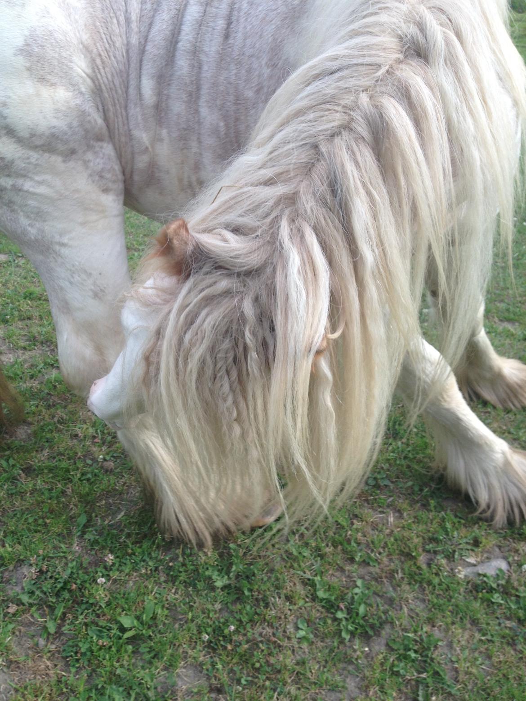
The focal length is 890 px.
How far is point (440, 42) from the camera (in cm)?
122.3
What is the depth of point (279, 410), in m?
1.16
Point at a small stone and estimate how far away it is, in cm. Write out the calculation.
Pixel: (487, 568)
Edge pixels: (463, 572), (508, 564)
Size in pixels = sqrt((508 - 463)^2 + (572 - 564)^2) = 46 px
Actual size ≈ 9.0 cm
Distance = focal length * actual size / size in pixels = 890 * 9.0 / 46 = 174.1 cm
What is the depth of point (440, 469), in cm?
194.4
